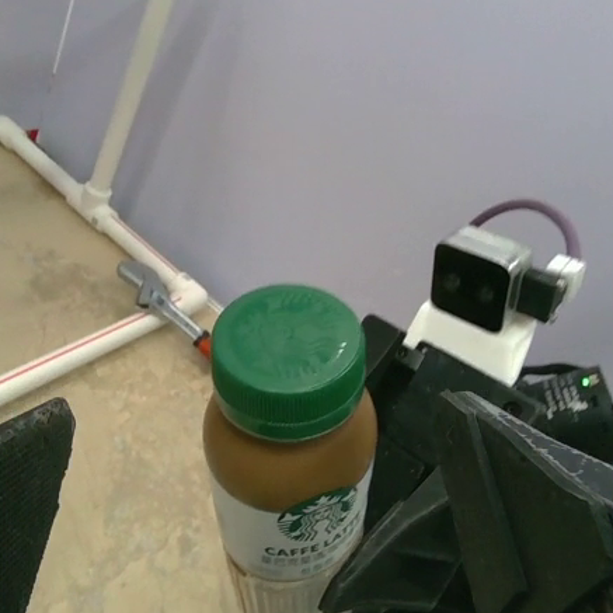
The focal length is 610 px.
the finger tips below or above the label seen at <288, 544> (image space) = Above.
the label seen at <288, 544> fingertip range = 64mm.
